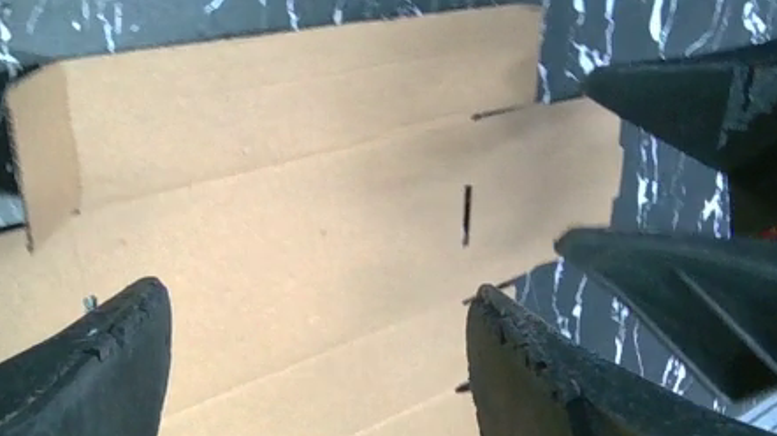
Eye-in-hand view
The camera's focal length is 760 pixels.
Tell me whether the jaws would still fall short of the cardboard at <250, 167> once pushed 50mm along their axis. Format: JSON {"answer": true}
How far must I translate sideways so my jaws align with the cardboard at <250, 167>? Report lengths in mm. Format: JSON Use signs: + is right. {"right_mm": -26}
